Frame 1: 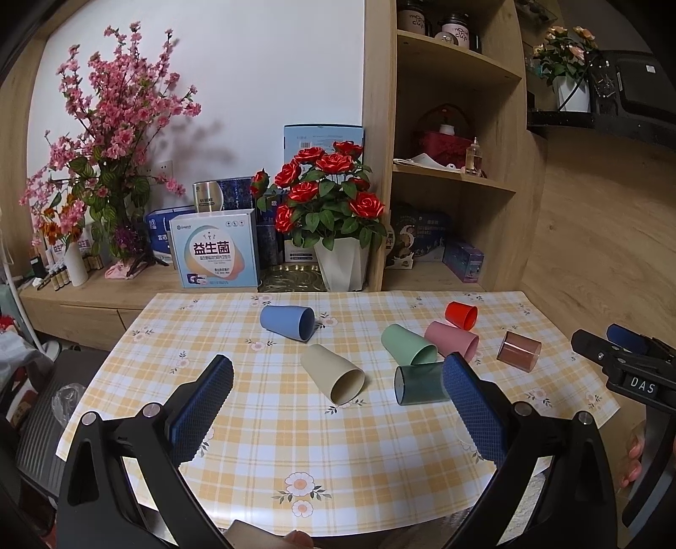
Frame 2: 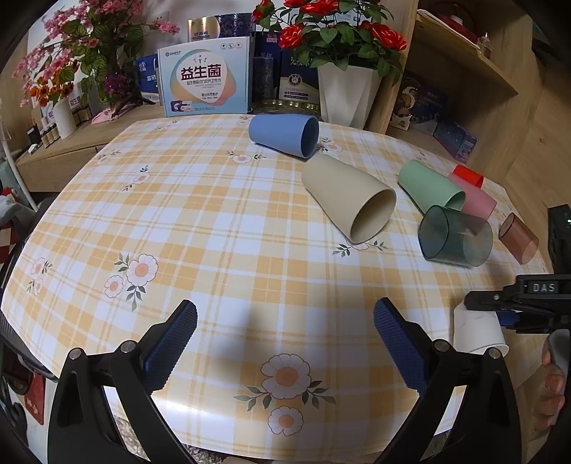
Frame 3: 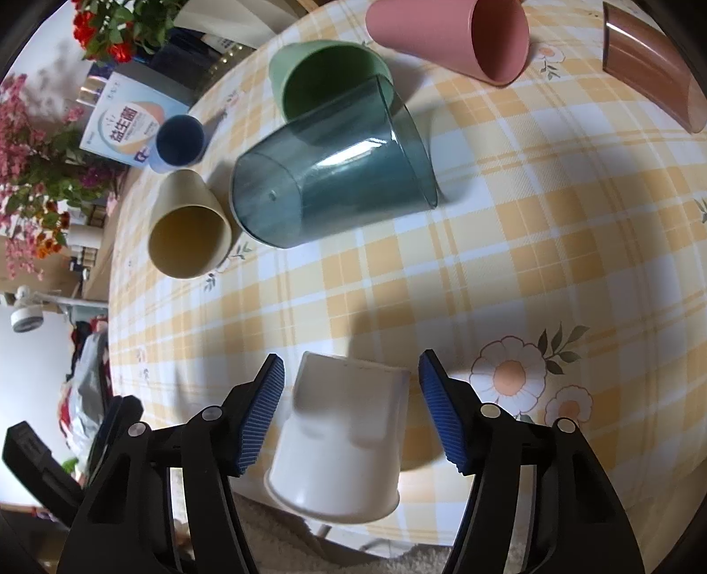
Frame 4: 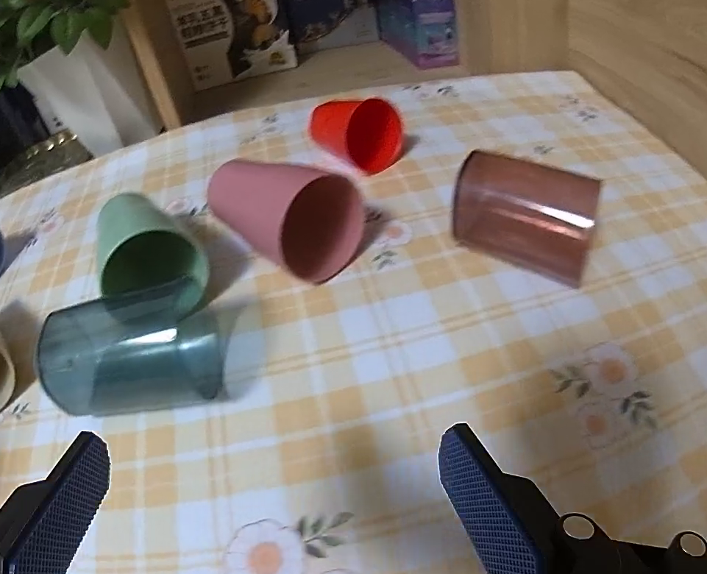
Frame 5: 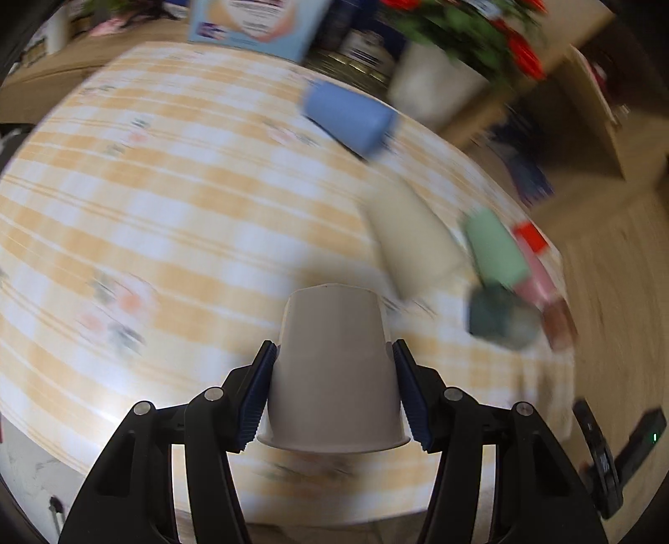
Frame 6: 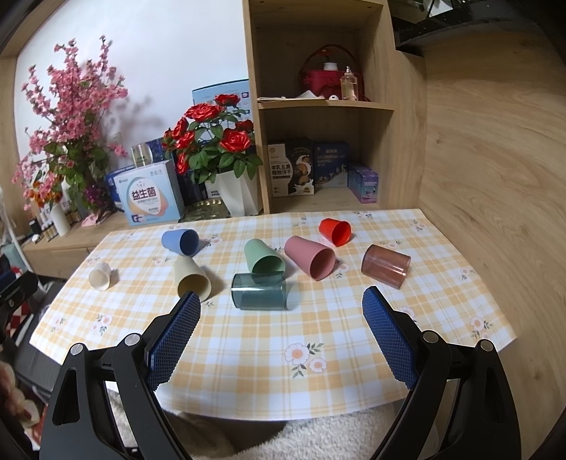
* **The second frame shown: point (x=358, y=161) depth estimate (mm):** 363
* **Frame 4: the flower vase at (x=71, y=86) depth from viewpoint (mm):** 422
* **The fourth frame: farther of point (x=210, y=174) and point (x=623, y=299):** point (x=210, y=174)
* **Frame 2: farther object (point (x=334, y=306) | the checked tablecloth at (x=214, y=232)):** checked tablecloth at (x=214, y=232)
